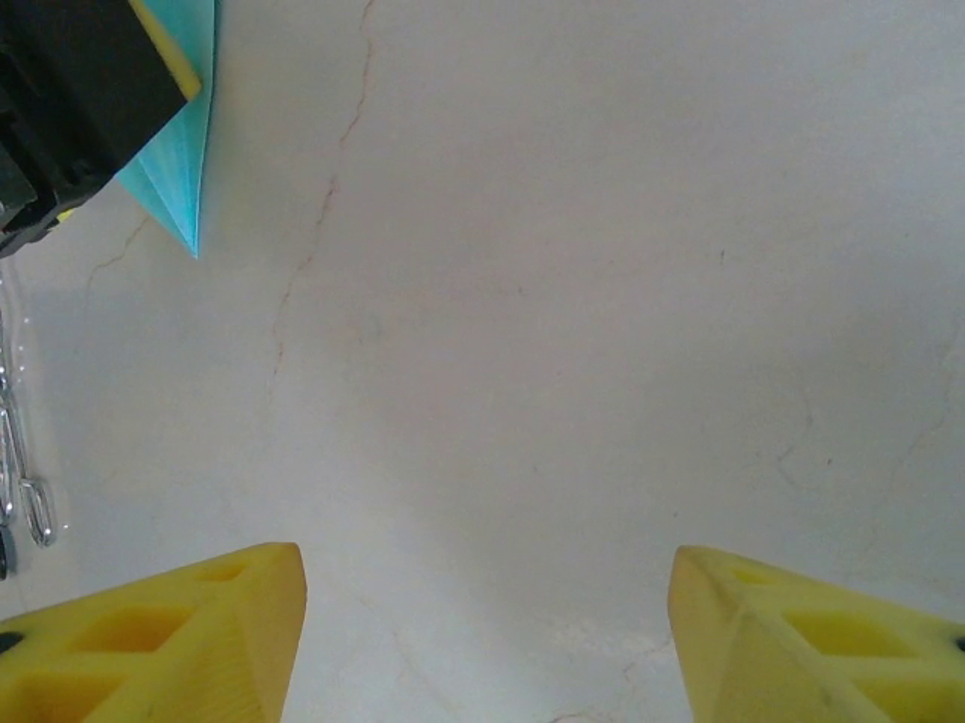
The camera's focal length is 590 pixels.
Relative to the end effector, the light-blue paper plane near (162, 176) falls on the left.
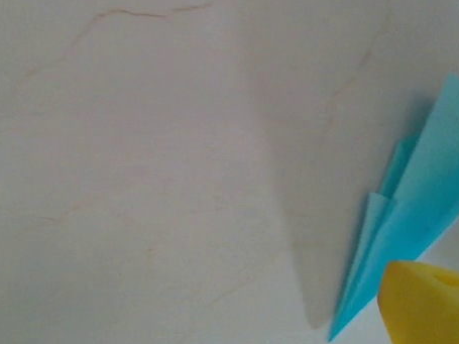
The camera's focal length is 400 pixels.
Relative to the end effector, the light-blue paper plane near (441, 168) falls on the right.
